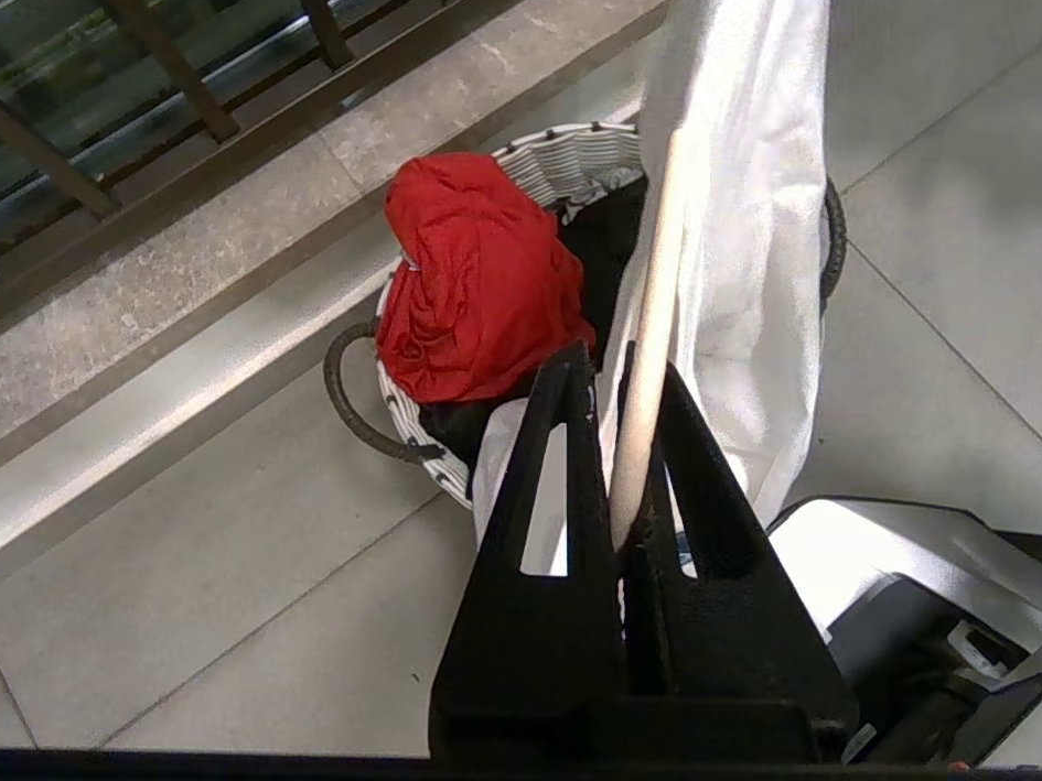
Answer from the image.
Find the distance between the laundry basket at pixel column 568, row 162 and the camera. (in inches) 27.1 in
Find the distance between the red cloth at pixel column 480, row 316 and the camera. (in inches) 23.0 in
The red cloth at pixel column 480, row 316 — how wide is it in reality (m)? 0.158 m
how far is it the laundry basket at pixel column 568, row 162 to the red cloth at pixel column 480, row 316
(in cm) 20.4 cm
